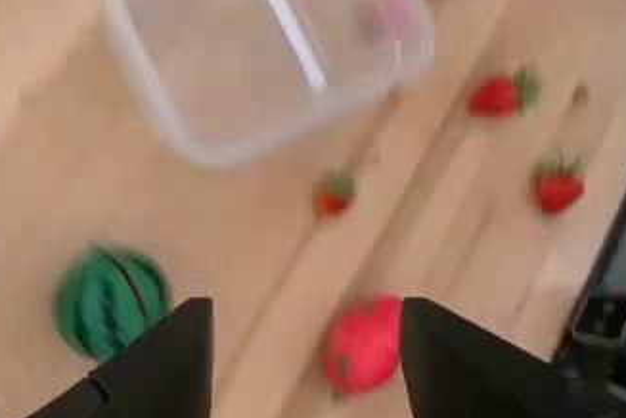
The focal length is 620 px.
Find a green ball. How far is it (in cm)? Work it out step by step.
Location: (110, 301)
Edges: (62, 337), (152, 262)
Size in pixels = √((152 - 62)² + (337 - 262)²) = 117 px
Actual size ≈ 5.9 cm
Distance from the camera = focal length × actual size / size in pixels = 620 × 5.9 / 117 = 31.3 cm
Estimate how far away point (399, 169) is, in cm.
44.7
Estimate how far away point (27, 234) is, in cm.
35.2
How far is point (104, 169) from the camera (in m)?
0.370
